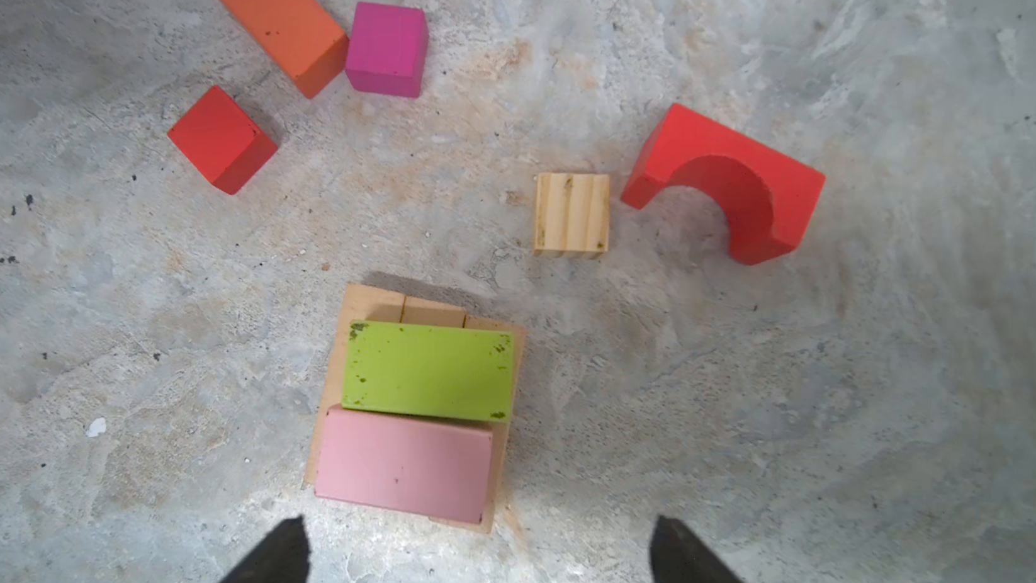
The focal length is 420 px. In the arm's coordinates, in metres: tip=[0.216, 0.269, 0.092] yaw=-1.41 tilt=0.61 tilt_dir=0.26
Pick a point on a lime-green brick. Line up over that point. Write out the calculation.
Lime-green brick: pixel (427, 369)
Spot straight below the gripper: (484, 480)
Gap right in the image ≈ -0.021 m
Gap up in the image ≈ 0.036 m
Image right, in the arm's axes = (cos(yaw), sin(yaw)) = (cos(-1.41), sin(-1.41)) = (0.160, -0.987)
Image up, in the arm's axes = (-sin(yaw), cos(yaw)) = (0.987, 0.160)
Move = gap right · image right + gap up · image up = -0.021 · (0.160, -0.987) + 0.036 · (0.987, 0.160) = (0.032, 0.026) m
Target = tip + move = (0.216, 0.269) + (0.032, 0.026) = (0.248, 0.295) m
Distance to move = √(0.032² + 0.026²) = 0.041 m
Lined up already (within 0.02 m)? 0.041 ≥ 0.02, so no
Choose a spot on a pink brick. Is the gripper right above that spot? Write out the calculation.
Pink brick: pixel (402, 463)
Spot straight below the gripper: (484, 480)
Gap right in the image ≈ -0.028 m
Gap up in the image ≈ 0.006 m
Image right, in the arm's axes = (cos(yaw), sin(yaw)) = (cos(-1.41), sin(-1.41)) = (0.160, -0.987)
Image up, in the arm's axes = (-sin(yaw), cos(yaw)) = (0.987, 0.160)
Move = gap right · image right + gap up · image up = -0.028 · (0.160, -0.987) + 0.006 · (0.987, 0.160) = (0.001, 0.029) m
Target = tip + move = (0.216, 0.269) + (0.001, 0.029) = (0.217, 0.298) m
Distance to move = √(0.001² + 0.029²) = 0.029 m
Lined up (within 0.02 m)? 0.029 ≥ 0.02, so no
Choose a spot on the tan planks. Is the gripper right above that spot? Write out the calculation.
Tan planks: pixel (369, 303)
Spot straight below the gripper: (484, 480)
Gap right in the image ≈ -0.047 m
Gap up in the image ≈ 0.060 m
Image right, in the arm's axes = (cos(yaw), sin(yaw)) = (cos(-1.41), sin(-1.41)) = (0.160, -0.987)
Image up, in the arm's axes = (-sin(yaw), cos(yaw)) = (0.987, 0.160)
Move = gap right · image right + gap up · image up = -0.047 · (0.160, -0.987) + 0.060 · (0.987, 0.160) = (0.052, 0.056) m
Target = tip + move = (0.216, 0.269) + (0.052, 0.056) = (0.268, 0.325) m
Distance to move = √(0.052² + 0.056²) = 0.076 m
Lined up (within 0.02 m)? 0.076 ≥ 0.02, so no
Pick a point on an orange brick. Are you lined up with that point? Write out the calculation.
Orange brick: pixel (281, 16)
Spot straight below the gripper: (484, 480)
Gap right in the image ≈ -0.087 m
Gap up in the image ≈ 0.177 m
Image right, in the arm's axes = (cos(yaw), sin(yaw)) = (cos(-1.41), sin(-1.41)) = (0.160, -0.987)
Image up, in the arm's axes = (-sin(yaw), cos(yaw)) = (0.987, 0.160)
Move = gap right · image right + gap up · image up = -0.087 · (0.160, -0.987) + 0.177 · (0.987, 0.160) = (0.161, 0.114) m
Target = tip + move = (0.216, 0.269) + (0.161, 0.114) = (0.377, 0.383) m
Distance to move = √(0.161² + 0.114²) = 0.197 m
Lined up (within 0.02 m)? 0.197 ≥ 0.02, so no
